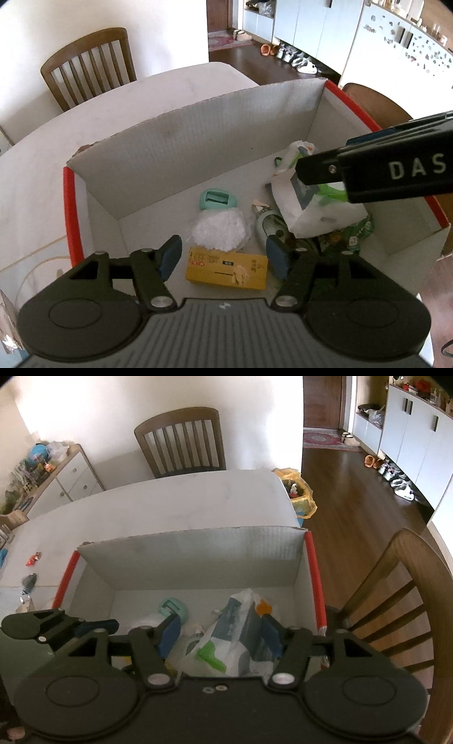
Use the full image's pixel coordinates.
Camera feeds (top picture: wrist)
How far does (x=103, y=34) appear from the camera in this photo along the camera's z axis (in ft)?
2.071

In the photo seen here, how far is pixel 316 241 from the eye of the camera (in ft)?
0.613

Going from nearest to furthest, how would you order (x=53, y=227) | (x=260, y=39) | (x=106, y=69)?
(x=53, y=227)
(x=106, y=69)
(x=260, y=39)

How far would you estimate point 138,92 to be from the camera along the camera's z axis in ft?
1.171

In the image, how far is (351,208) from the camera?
15.0 cm

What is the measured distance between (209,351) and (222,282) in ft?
0.431

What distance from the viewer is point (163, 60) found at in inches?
37.99

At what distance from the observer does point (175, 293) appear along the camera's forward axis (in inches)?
7.35

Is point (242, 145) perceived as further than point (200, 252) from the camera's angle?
Yes

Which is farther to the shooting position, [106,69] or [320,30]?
[320,30]

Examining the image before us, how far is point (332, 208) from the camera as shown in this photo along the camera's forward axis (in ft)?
0.493

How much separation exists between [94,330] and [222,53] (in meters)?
2.435

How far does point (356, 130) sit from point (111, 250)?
0.265 meters

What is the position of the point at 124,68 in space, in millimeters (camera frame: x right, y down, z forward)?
(-485, -584, 830)

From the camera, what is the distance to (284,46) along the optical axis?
1878 millimetres

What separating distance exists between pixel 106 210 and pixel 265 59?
7.437 feet

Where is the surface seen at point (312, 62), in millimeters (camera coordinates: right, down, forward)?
(878, -1268, 1728)
